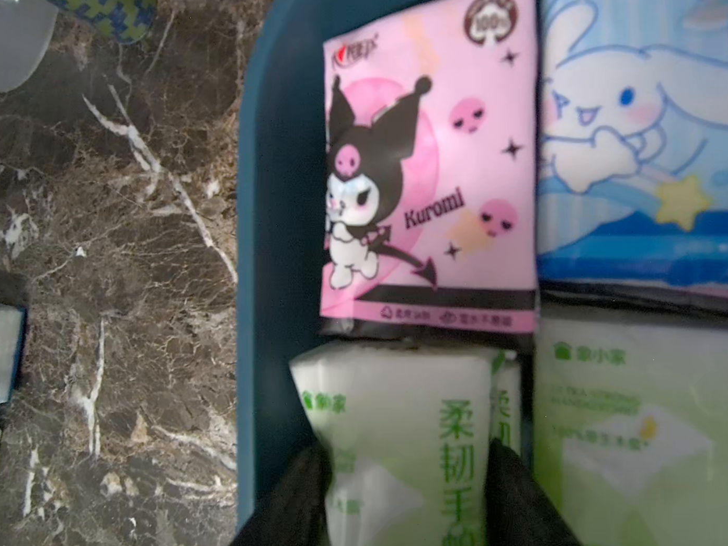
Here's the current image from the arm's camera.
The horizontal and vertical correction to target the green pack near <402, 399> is 0.00m right and 0.03m up.
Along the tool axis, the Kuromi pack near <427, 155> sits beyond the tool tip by 0.02m.
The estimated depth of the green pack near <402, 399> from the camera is 0.07m.
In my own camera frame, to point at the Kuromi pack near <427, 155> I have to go up.
